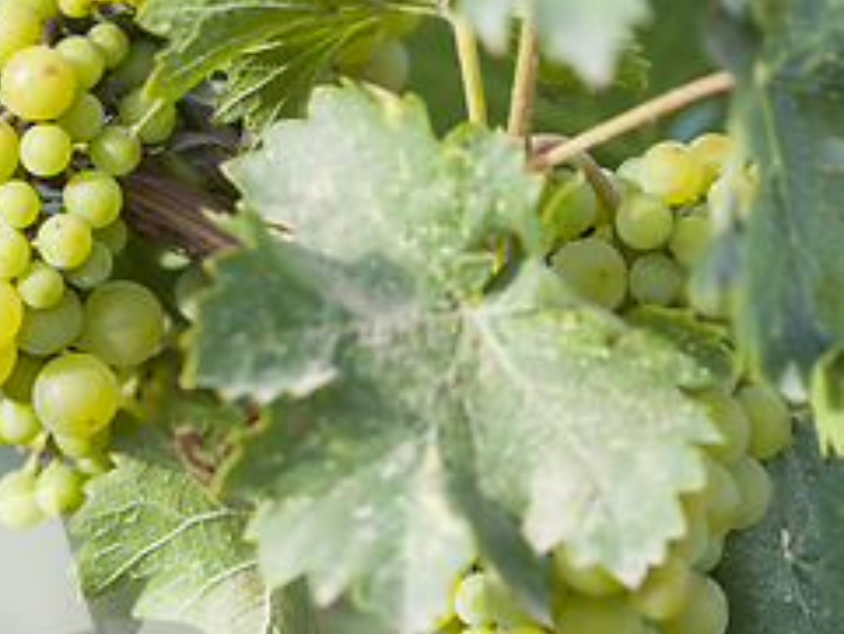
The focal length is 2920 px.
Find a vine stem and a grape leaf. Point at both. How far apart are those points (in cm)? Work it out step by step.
Vine stem: pixel (639, 117), depth: about 53.1 cm
Grape leaf: pixel (429, 369), depth: about 50.7 cm
Gap across the image: about 6.3 cm
Depth gap = 53.1 - 50.7 = 2.4 cm
Total distance = sqrt(gap across the image^2 + depth gap^2) = sqrt(6.3^2 + 2.4^2) = 6.7 cm
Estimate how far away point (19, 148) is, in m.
0.556
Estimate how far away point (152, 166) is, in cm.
57.9
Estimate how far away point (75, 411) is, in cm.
56.4
